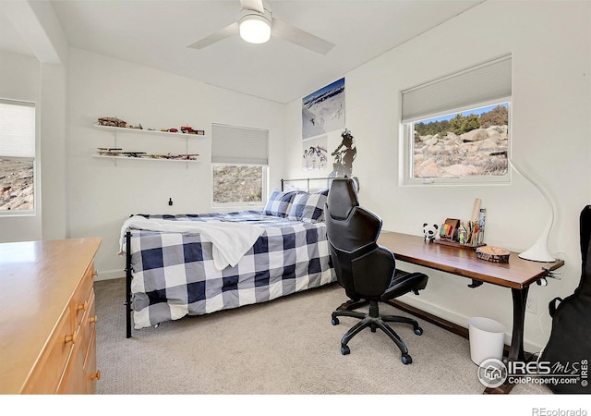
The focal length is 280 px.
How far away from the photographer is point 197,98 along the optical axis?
3.92 m

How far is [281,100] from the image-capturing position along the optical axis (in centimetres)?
448

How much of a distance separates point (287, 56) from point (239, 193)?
2.12m

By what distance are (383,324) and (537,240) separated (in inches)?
43.5

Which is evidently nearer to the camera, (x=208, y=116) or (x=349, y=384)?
(x=349, y=384)

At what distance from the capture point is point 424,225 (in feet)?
7.95

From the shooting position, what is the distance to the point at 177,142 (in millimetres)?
3830

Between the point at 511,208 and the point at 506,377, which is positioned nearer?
the point at 506,377

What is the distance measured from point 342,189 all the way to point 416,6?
5.26 ft

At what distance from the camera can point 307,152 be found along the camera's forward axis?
4.15 metres

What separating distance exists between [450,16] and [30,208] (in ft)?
15.0

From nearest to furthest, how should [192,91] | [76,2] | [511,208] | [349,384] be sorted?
[349,384] < [511,208] < [76,2] < [192,91]

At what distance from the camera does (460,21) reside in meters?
2.23

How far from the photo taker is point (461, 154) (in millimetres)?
2395

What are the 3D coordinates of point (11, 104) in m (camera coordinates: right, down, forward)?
(-3.03, -1.11, 3.00)

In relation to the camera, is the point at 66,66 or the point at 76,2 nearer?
the point at 76,2

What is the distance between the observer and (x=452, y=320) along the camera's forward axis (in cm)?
232

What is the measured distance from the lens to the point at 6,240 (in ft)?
9.86

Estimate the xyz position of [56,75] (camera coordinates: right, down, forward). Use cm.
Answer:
(-245, -136, 288)

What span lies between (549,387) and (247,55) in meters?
3.68

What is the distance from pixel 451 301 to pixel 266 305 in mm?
1610

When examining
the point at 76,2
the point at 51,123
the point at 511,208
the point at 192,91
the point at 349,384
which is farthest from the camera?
the point at 192,91

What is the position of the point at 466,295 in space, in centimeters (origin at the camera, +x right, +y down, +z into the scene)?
(136, 69, 223)
